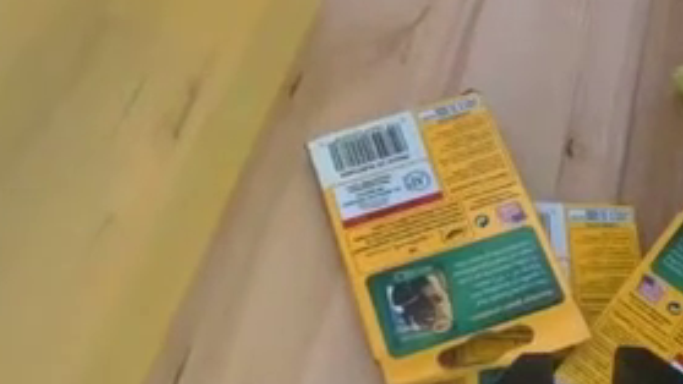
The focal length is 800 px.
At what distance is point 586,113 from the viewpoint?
34.1cm

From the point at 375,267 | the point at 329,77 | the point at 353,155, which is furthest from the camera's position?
the point at 329,77

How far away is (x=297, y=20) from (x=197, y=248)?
0.384ft

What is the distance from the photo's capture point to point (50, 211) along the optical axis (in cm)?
31.5

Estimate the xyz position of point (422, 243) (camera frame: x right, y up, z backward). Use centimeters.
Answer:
(2.9, -1.9, -28.7)

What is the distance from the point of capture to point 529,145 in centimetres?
33.2

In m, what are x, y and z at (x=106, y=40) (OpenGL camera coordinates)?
(-0.093, 0.061, -0.357)

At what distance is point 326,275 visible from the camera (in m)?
0.301

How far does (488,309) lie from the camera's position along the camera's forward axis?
0.268 meters

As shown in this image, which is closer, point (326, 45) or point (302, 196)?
point (302, 196)

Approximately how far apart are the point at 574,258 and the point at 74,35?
222 millimetres

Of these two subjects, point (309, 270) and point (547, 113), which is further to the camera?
point (547, 113)

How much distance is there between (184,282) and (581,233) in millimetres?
147

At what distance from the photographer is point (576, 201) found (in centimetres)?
31.7

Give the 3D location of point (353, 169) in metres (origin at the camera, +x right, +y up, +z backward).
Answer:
(0.006, 0.008, -0.309)

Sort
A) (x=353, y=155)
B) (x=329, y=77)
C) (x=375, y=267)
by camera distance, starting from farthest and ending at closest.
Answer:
1. (x=329, y=77)
2. (x=353, y=155)
3. (x=375, y=267)

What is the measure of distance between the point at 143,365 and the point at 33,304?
0.145ft

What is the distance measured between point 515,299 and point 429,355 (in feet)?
0.116

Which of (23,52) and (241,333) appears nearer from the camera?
(241,333)

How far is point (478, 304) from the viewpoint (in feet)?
0.884

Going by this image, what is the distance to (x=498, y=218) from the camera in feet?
0.942

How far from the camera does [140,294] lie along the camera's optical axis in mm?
297

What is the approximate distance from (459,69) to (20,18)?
0.590 feet
